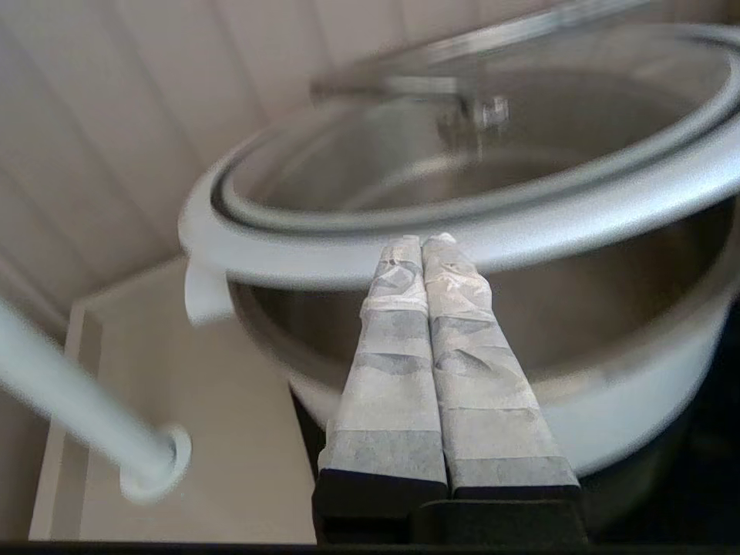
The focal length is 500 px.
### Not the pixel distance, the real one: how far is the point at [662, 353] from the point at [270, 259]?
approximately 17.1 cm

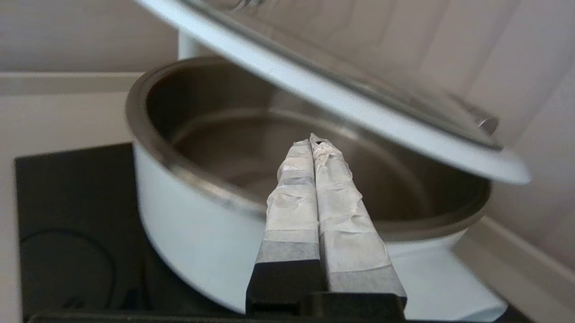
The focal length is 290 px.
### Not the pixel distance, the real one: how far is the point at [546, 309] from the point at [89, 68]?
approximately 69.6 cm

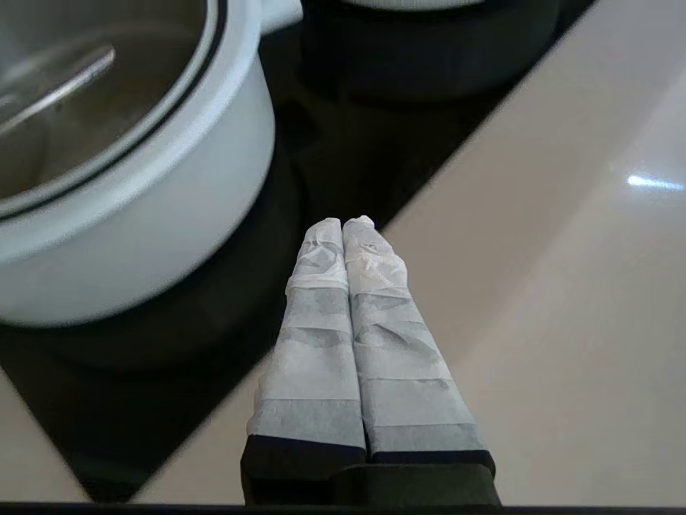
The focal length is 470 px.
### Not the pixel distance, the real one: how far is the point at [187, 76] from the point at [274, 40]?
approximately 24.2 cm

